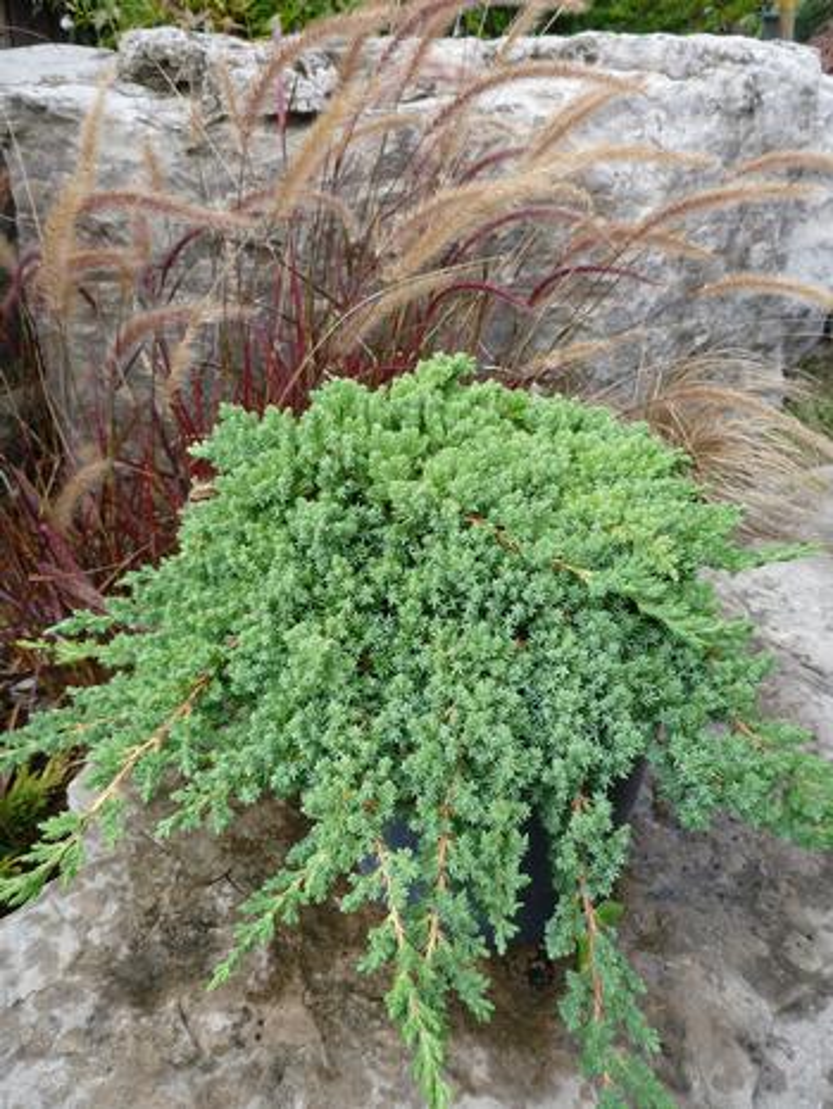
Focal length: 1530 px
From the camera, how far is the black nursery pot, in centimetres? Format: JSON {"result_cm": 109}
